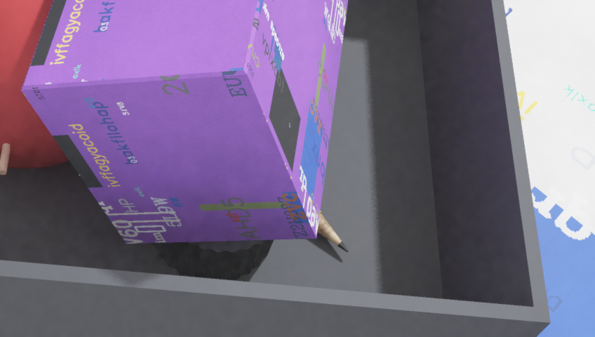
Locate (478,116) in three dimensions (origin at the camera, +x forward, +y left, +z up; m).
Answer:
(0.366, -0.063, 0.018)

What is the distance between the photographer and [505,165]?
337 mm

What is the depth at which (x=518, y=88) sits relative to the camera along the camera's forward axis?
0.45 m

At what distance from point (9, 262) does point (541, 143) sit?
0.785ft

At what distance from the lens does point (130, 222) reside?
0.33 metres

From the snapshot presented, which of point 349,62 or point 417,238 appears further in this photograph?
point 349,62

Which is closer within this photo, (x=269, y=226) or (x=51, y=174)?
(x=269, y=226)

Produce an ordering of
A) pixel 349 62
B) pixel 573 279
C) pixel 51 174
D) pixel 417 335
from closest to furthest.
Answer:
pixel 417 335 → pixel 51 174 → pixel 573 279 → pixel 349 62

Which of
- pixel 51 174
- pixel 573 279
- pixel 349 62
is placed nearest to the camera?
pixel 51 174

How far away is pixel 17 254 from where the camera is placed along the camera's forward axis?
357 mm

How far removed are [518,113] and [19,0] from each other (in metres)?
0.16

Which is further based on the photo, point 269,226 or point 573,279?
point 573,279

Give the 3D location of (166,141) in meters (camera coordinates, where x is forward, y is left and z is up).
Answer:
(0.288, 0.036, 0.007)

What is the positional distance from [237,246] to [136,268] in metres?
0.04

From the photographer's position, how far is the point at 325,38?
34.3 cm

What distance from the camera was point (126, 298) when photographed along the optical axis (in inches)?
11.31

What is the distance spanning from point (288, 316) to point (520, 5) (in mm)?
235

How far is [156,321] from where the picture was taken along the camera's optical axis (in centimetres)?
30.0

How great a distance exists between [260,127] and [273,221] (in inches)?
1.79

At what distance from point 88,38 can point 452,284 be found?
0.535ft

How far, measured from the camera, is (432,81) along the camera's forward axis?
1.390 feet

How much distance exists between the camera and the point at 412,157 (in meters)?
0.41

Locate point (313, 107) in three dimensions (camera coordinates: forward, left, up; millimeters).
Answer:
(324, -5, 19)
